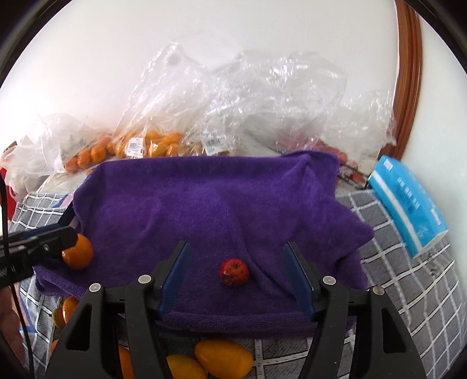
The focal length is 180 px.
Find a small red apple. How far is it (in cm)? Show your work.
Location: (234, 273)
Edge pixels: (219, 275), (248, 269)
Size in the image = √((248 − 219)² + (275 − 269)²) = 30 px
True size ≈ 2.3 cm
Depth = focal length × true size ÷ size in the image = 180 × 2.3 ÷ 30 = 13.8 cm
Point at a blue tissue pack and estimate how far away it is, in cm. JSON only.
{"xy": [390, 178], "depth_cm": 19.4}
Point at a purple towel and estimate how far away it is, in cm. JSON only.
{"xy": [242, 208], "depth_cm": 21.1}
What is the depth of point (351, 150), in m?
0.307
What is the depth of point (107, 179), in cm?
22.7
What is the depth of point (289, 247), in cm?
10.0
